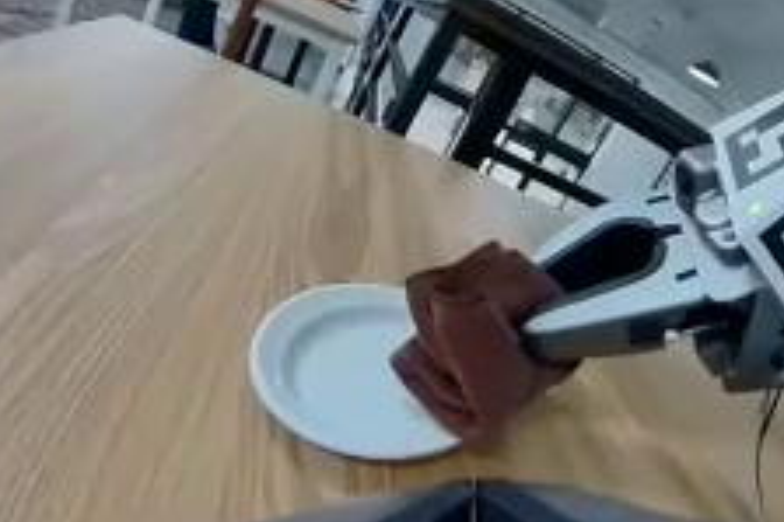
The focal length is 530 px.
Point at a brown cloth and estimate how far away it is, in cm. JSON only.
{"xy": [467, 362], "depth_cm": 24.2}
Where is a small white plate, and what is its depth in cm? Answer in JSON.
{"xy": [327, 383], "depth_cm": 26.1}
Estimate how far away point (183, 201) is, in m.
0.348
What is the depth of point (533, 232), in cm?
71.2
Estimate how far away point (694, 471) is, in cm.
36.1
